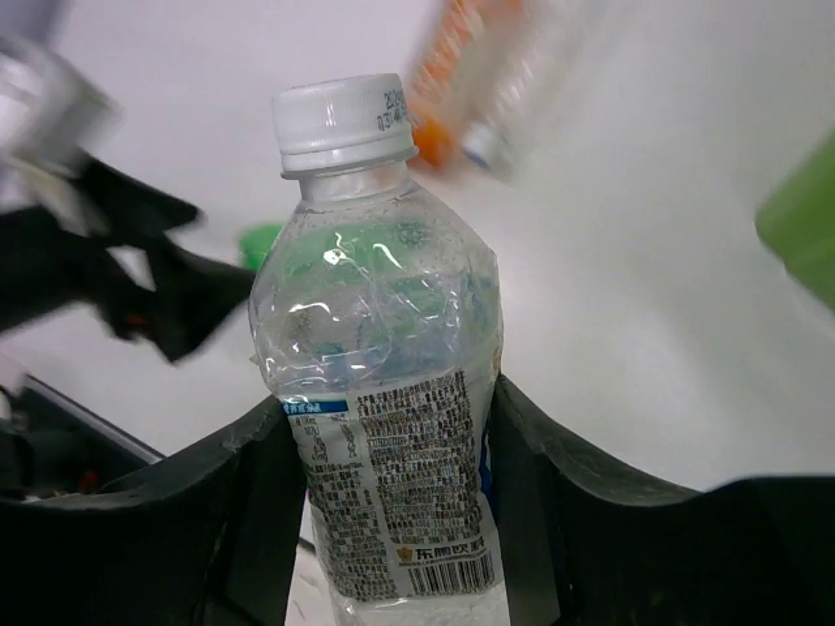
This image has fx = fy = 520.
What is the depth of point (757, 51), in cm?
38.3
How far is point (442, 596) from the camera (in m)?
0.12
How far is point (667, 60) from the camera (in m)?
0.40
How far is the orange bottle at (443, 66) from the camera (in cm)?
42.3
